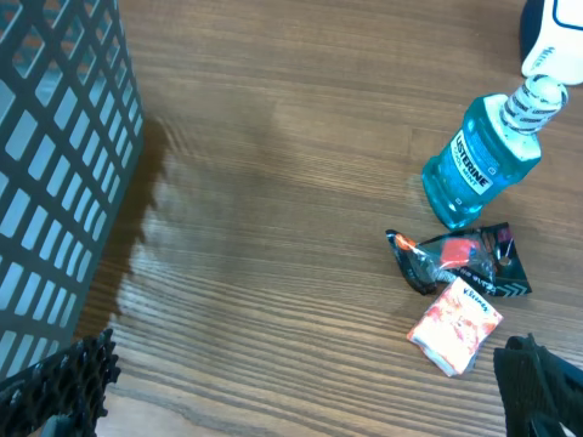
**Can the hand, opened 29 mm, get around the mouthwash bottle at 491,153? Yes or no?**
no

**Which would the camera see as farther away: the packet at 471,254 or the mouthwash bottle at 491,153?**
packet

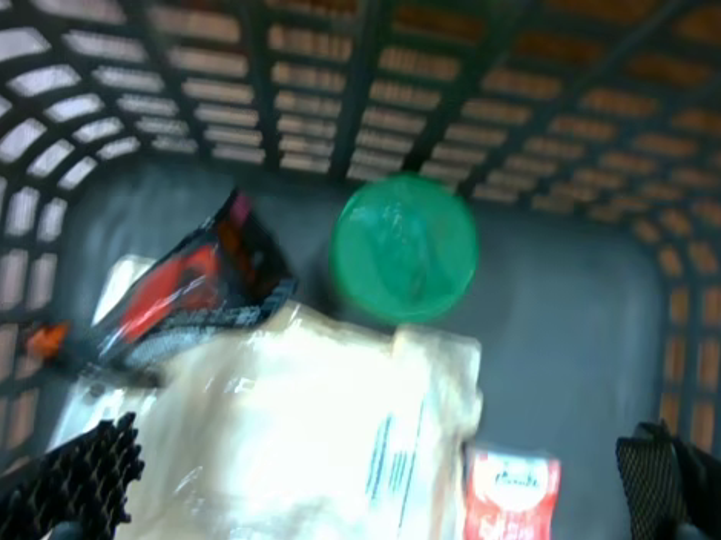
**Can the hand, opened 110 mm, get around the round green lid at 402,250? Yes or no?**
yes

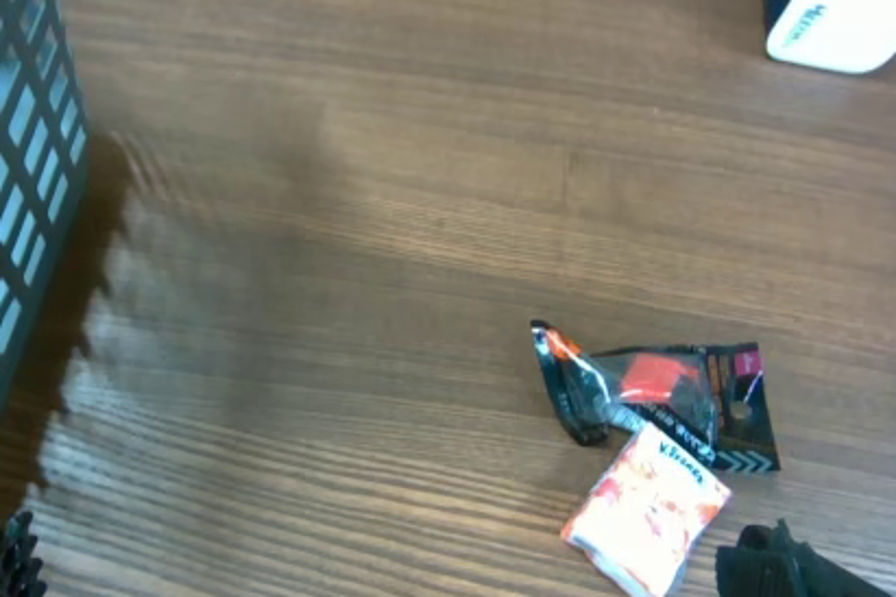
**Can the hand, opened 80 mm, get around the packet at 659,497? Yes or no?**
yes

